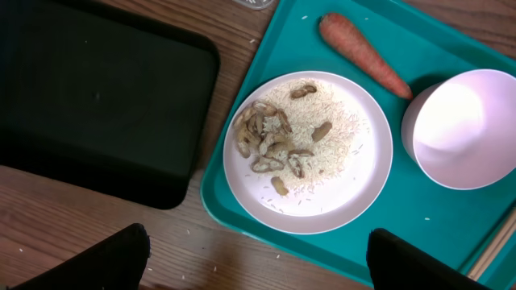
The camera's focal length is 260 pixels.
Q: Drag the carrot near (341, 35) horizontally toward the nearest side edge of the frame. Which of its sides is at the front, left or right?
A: right
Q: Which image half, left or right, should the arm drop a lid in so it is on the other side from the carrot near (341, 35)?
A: left
